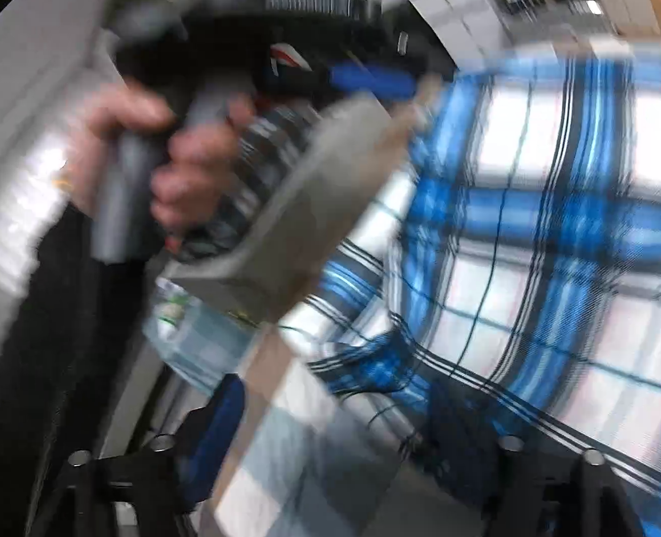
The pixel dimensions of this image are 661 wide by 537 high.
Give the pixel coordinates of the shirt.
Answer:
[580,228]

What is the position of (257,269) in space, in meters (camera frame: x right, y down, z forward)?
(-0.073, 0.000, 0.307)

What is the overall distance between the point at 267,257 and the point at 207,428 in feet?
0.80

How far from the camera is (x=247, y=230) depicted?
0.33 metres

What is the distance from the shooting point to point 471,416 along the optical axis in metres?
0.08

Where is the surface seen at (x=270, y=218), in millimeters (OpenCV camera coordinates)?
(-64, -53, 322)

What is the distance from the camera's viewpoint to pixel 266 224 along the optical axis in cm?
31.9

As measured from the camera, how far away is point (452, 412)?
8.4cm

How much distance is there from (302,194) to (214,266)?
12.8 cm

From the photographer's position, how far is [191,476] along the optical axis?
6.2 cm

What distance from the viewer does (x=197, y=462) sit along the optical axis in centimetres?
6.6

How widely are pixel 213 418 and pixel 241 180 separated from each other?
10.65 inches

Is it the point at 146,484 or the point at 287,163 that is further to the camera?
the point at 287,163

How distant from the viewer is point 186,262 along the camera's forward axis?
16.18 inches

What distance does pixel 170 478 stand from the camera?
0.06 metres

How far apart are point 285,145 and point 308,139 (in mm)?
48
